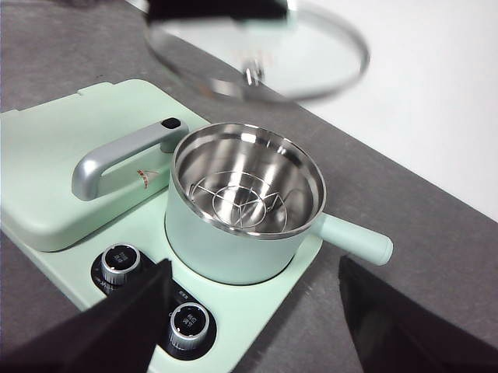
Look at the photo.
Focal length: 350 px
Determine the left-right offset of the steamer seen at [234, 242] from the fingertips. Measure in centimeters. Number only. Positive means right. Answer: -1.8
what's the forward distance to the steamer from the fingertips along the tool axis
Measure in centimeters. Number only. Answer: 15.9
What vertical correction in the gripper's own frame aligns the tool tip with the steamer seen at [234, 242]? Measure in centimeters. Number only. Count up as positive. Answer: -8.2
